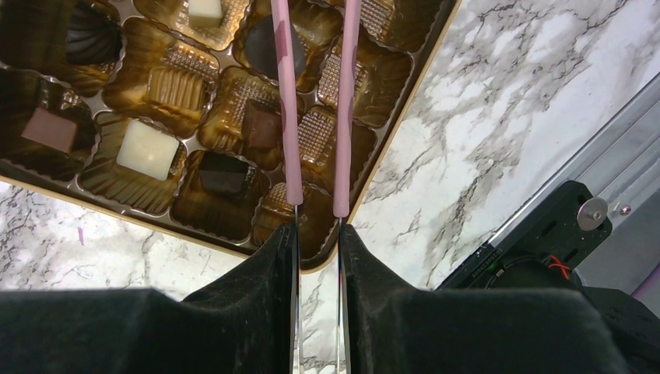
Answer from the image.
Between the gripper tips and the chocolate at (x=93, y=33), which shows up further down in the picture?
The gripper tips.

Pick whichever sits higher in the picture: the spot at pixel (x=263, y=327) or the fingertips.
The fingertips.

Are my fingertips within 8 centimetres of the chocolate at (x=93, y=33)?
No.

